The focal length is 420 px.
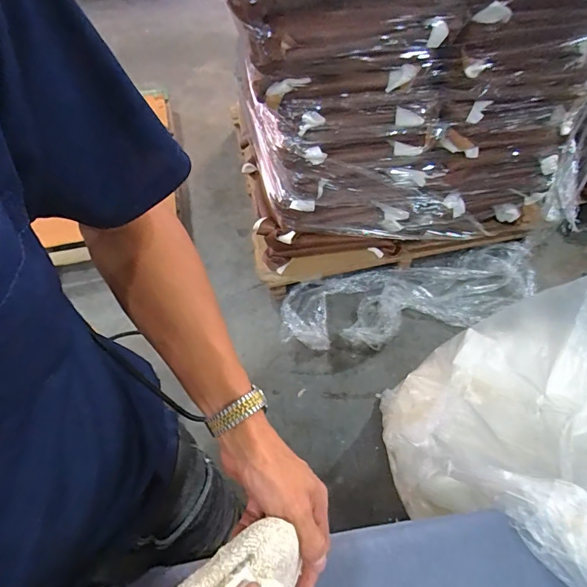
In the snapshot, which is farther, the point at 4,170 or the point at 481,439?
the point at 481,439

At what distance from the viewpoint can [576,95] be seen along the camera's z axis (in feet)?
3.58

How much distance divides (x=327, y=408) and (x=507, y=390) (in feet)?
1.89

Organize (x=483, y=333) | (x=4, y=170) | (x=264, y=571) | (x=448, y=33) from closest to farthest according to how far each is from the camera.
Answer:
(x=4, y=170), (x=264, y=571), (x=448, y=33), (x=483, y=333)

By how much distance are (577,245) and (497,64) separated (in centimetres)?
90.6

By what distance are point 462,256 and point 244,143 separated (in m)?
0.96

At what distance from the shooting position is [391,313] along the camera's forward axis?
1.42 m

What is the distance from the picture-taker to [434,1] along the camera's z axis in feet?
2.88

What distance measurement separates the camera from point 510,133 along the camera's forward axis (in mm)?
1191

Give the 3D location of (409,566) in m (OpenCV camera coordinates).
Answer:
(0.125, 0.294, 0.450)

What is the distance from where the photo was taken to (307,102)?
3.489 ft

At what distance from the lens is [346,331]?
137.9 cm

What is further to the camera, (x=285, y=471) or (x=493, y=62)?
(x=493, y=62)

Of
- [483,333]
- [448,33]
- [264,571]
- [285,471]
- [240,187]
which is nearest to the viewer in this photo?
[264,571]

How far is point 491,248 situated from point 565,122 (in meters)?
0.46

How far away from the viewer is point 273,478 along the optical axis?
1.073 ft

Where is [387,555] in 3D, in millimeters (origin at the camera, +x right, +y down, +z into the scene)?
(103, 288, 458)

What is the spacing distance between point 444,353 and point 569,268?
0.77 metres

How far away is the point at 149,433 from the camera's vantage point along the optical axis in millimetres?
392

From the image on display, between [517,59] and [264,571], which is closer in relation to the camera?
[264,571]

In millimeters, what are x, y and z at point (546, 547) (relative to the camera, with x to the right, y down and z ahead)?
(269, 271, 444)

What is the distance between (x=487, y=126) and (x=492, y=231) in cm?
42.6

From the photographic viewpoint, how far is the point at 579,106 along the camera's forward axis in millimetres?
1138
